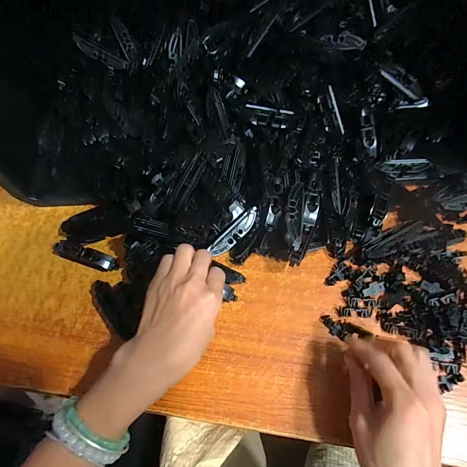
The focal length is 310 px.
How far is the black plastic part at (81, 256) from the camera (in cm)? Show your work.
Edges: (53, 245), (119, 267)
Real size ~ 8.3 cm
Apparent size = sqrt((119 - 53)**2 + (267 - 245)**2) = 70 px
Distance from the camera = focal length * real size / apparent size = 310 * 8.3 / 70 = 36.8 cm
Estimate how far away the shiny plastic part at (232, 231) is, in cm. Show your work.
Edges: (210, 254), (257, 210)
Real size ~ 7.4 cm
Apparent size = sqrt((257 - 210)**2 + (254 - 210)**2) = 64 px
Distance from the camera = focal length * real size / apparent size = 310 * 7.4 / 64 = 35.8 cm
